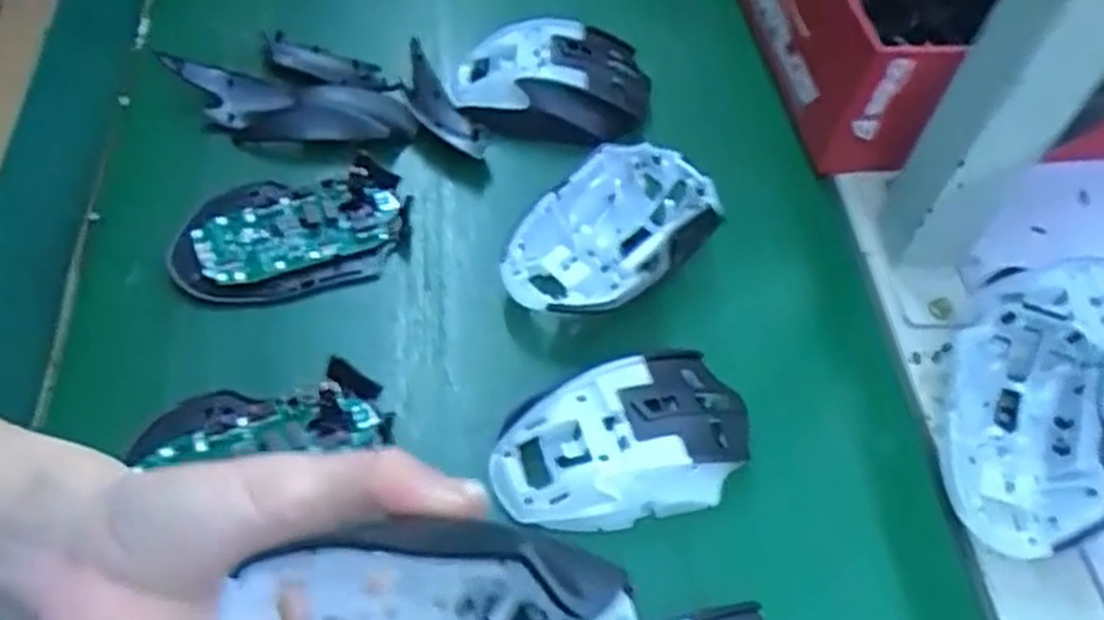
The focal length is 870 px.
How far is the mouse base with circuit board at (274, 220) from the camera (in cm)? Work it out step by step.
Endpoints: (167, 267), (410, 201)
Actual size ≈ 12.9 cm
Size in the image = √((410 − 167)² + (267 − 201)²) = 252 px
Depth = focal length × actual size / size in the image = 870 × 12.9 / 252 = 44.5 cm
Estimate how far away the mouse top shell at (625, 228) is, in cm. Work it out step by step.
Endpoints: (524, 307), (690, 162)
Actual size ≈ 11.1 cm
Size in the image = √((690 − 524)² + (307 − 162)²) = 220 px
Depth = focal length × actual size / size in the image = 870 × 11.1 / 220 = 43.9 cm
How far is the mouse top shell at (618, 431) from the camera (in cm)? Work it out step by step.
Endpoints: (488, 478), (747, 411)
Actual size ≈ 11.4 cm
Size in the image = √((747 − 488)² + (478 − 411)²) = 268 px
Depth = focal length × actual size / size in the image = 870 × 11.4 / 268 = 37.0 cm
